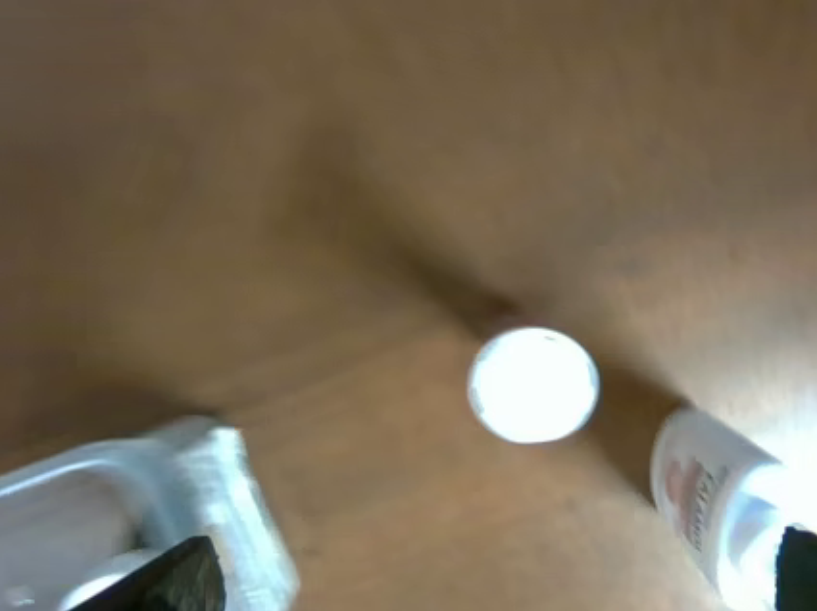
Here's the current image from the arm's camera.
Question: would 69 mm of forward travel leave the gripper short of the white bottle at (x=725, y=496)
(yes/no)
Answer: yes

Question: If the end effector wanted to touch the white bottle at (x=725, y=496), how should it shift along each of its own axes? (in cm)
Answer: right 9.6 cm, down 8.2 cm, forward 12.2 cm

